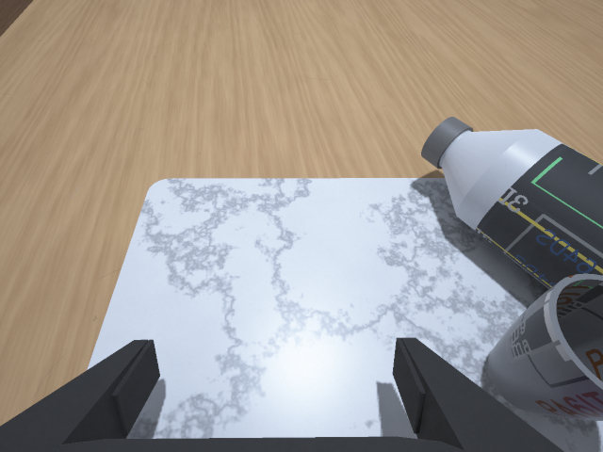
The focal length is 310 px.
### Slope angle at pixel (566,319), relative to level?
82 deg

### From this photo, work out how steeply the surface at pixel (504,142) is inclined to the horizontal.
38 deg

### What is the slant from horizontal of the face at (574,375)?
88 deg

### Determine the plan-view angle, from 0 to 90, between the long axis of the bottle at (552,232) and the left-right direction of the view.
54 deg

